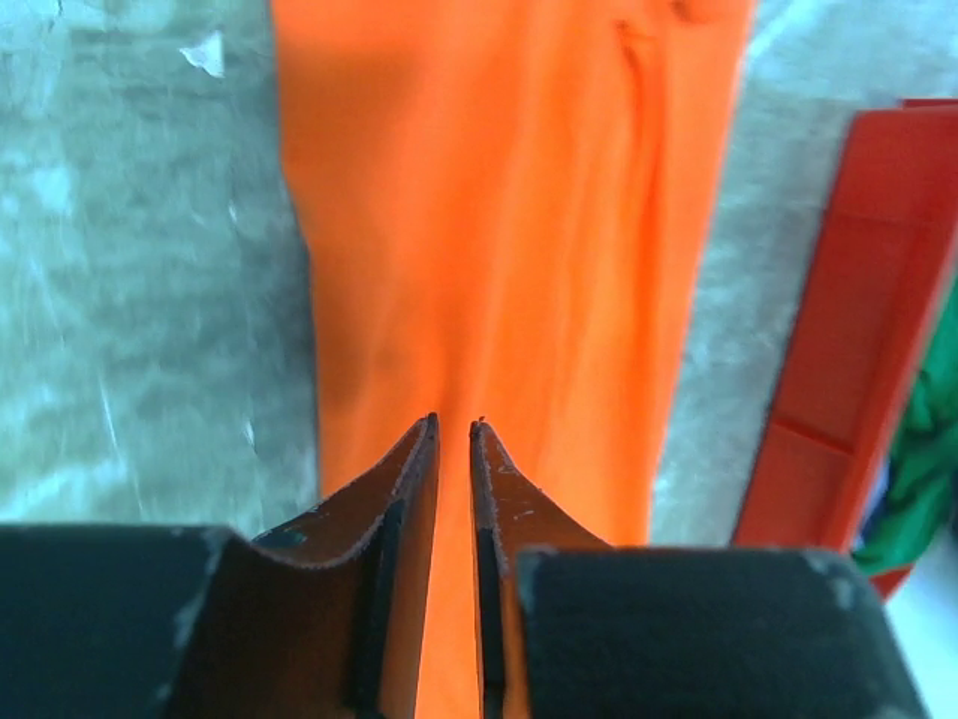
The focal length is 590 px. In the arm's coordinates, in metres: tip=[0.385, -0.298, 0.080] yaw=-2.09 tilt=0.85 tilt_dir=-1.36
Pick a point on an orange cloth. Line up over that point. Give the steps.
Orange cloth: pixel (500, 164)
Spot straight below the gripper: (359, 378)
Gap right in the image ≈ 0.050 m
Gap up in the image ≈ 0.063 m
Image right, in the arm's axes = (cos(yaw), sin(yaw)) = (cos(-2.09), sin(-2.09)) = (-0.496, -0.868)
Image up, in the arm's axes = (-sin(yaw), cos(yaw)) = (0.868, -0.496)
Move = gap right · image right + gap up · image up = 0.050 · (-0.496, -0.868) + 0.063 · (0.868, -0.496) = (0.030, -0.075) m
New position = tip + move = (0.385, -0.298) + (0.030, -0.075) = (0.415, -0.373) m
Length of the move = √(0.030² + (-0.075)²) = 0.081 m
Lined up already (within 0.02 m)? 0.081 ≥ 0.02, so no
